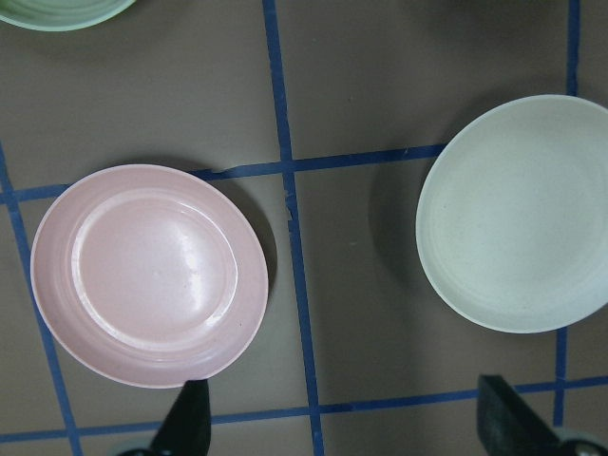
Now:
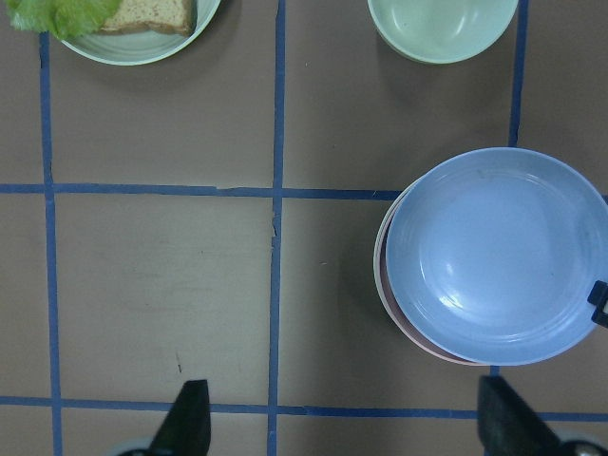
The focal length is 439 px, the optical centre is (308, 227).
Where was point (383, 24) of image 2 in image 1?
out of view
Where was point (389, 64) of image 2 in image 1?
out of view
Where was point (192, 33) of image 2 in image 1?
out of view
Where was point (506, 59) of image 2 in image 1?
out of view
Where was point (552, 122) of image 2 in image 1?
out of view
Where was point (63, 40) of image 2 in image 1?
out of view
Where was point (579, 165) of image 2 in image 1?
out of view
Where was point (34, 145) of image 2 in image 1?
out of view
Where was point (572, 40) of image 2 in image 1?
out of view
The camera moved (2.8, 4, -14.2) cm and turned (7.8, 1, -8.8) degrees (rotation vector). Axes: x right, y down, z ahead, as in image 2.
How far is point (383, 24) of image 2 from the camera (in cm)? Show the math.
Same point in image 1: out of view, so can't triangulate
Depth ≈ 42.1 cm
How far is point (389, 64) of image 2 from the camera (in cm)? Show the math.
Same point in image 1: out of view, so can't triangulate
Depth ≈ 45.0 cm
